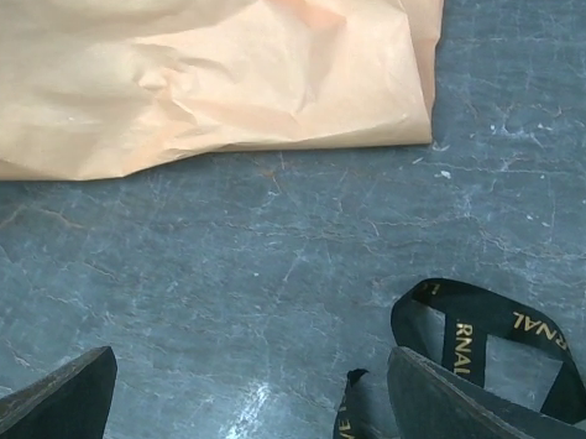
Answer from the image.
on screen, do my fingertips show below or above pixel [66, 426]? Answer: The fingertips appear above pixel [66, 426] in the shot.
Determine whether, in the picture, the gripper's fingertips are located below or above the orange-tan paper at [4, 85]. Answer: The gripper's fingertips appear below the orange-tan paper at [4, 85] in the picture.
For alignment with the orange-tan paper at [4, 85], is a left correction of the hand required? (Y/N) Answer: Y
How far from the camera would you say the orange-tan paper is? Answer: That's 15.8 inches.
